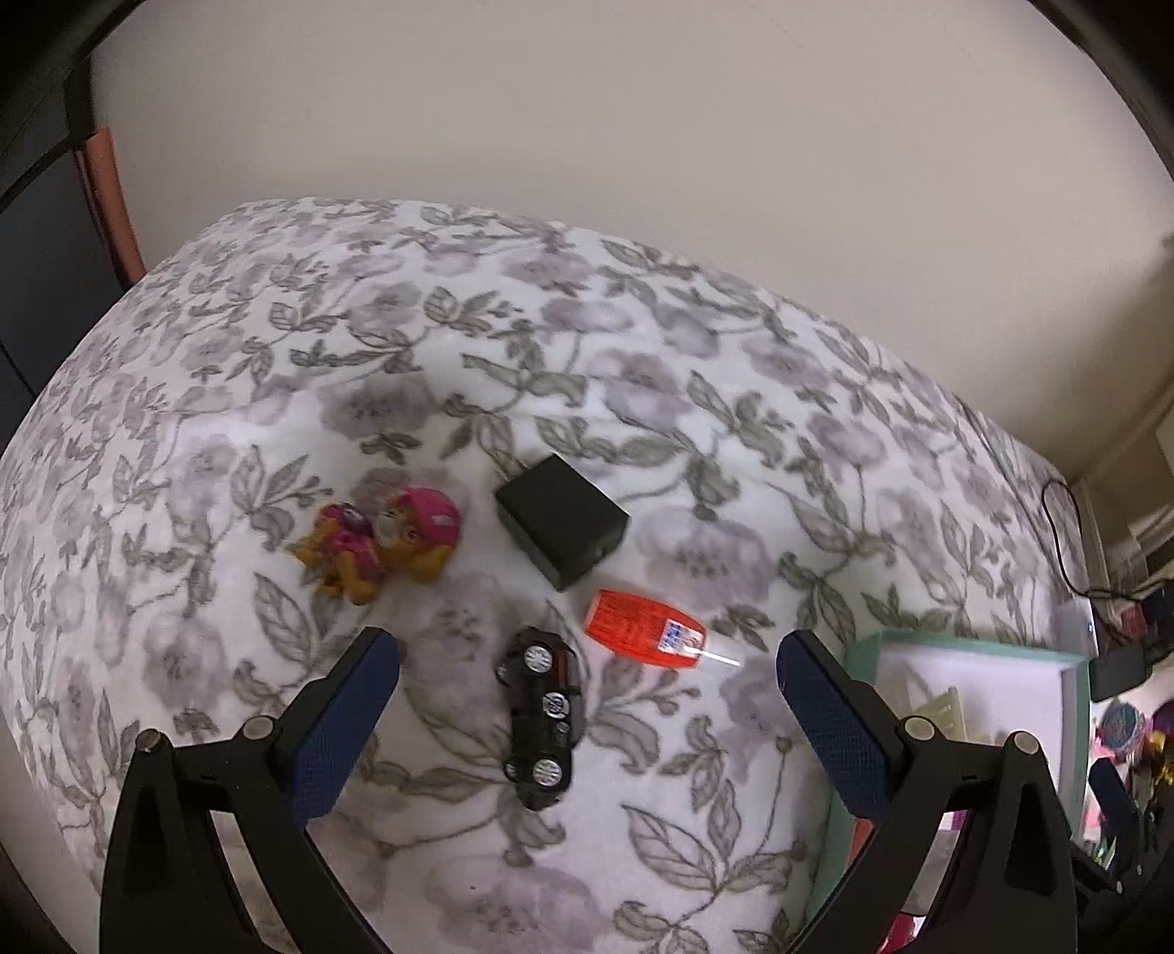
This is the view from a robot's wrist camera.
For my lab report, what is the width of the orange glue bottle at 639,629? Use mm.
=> 26 millimetres
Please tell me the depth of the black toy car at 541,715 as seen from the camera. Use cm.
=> 15.4 centimetres
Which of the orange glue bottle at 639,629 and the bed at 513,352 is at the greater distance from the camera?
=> the bed
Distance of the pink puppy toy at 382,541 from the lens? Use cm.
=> 18.2 centimetres
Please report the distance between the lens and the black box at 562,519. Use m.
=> 0.198 metres
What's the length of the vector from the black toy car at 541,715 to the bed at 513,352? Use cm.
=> 22.5 centimetres
